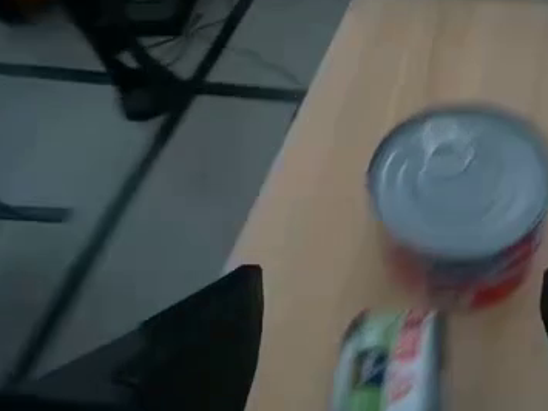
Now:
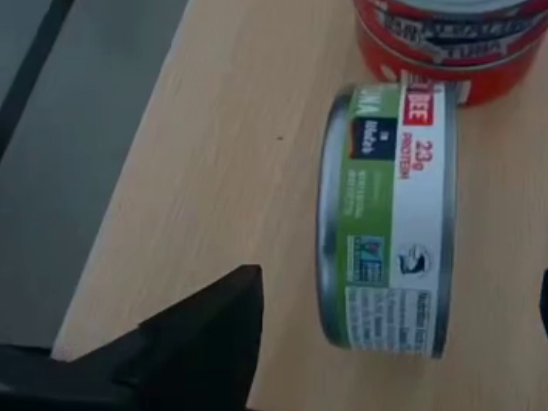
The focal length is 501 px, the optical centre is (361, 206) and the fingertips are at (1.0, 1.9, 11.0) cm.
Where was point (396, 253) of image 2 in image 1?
out of view
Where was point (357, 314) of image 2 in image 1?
out of view
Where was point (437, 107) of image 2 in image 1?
[423, 341]
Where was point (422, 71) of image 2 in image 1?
[430, 284]
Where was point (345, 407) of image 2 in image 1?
out of view
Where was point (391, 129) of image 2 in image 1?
[383, 363]
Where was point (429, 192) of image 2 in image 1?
out of view
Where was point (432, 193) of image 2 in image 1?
out of view
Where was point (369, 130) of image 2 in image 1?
[370, 360]
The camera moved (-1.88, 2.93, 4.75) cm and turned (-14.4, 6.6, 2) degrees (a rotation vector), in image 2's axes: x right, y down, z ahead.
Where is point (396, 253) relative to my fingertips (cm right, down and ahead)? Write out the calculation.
Same point in image 1: out of view, so can't triangulate
Depth by eye ~ 12.3 cm
Right of the camera = (x - centre x) * depth / focal length = (396 - 361) * 12.3 / 501 = 0.9 cm
Down from the camera = (y - centre y) * depth / focal length = (253 - 206) * 12.3 / 501 = 1.2 cm
Offset = (right, down, depth) - fingertips = (0.9, 1.2, 12.3) - (1.0, 1.9, 11.0) = (-0.1, -0.7, 1.3) cm
Between the fingers? no
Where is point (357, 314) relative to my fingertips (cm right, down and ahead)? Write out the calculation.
Same point in image 1: out of view, so can't triangulate
Depth by eye ~ 13.1 cm
Right of the camera = (x - centre x) * depth / focal length = (357 - 361) * 13.1 / 501 = -0.1 cm
Down from the camera = (y - centre y) * depth / focal length = (314 - 206) * 13.1 / 501 = 2.8 cm
Offset = (right, down, depth) - fingertips = (-0.1, 2.8, 13.1) - (1.0, 1.9, 11.0) = (-1.1, 0.9, 2.1) cm
Between the fingers? no
